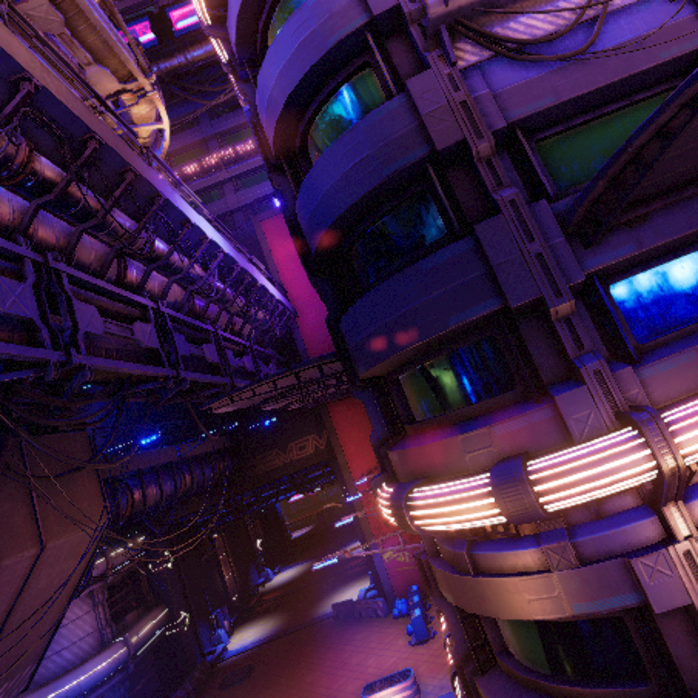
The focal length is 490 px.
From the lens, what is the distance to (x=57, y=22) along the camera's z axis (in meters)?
12.7

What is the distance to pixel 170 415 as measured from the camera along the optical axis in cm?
3523

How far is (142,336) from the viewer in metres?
13.6

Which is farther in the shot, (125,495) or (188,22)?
(188,22)

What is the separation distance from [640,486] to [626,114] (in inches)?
264

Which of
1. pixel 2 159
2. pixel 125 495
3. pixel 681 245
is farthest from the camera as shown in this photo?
pixel 125 495

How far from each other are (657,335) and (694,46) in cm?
522

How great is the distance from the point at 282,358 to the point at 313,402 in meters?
5.51

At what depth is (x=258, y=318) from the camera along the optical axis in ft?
85.7

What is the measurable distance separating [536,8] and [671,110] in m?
5.07

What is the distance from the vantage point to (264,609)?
135 ft

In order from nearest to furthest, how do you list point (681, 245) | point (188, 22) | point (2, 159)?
1. point (681, 245)
2. point (2, 159)
3. point (188, 22)

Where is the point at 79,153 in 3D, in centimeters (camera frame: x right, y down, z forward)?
(-603, -442, 1071)

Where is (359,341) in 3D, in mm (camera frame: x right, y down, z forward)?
(230, -215, 10228)

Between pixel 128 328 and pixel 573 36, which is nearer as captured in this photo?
pixel 573 36

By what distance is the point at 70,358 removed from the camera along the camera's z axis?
9.94 metres

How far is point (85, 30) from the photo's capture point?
1372 cm

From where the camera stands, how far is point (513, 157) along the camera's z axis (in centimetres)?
885

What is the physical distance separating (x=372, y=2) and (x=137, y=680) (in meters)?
35.7

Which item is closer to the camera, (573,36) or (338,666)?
(573,36)

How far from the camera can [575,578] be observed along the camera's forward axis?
25.5ft

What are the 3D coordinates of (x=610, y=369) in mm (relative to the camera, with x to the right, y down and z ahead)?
(4162, 276, 7838)

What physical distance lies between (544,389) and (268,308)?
1999cm
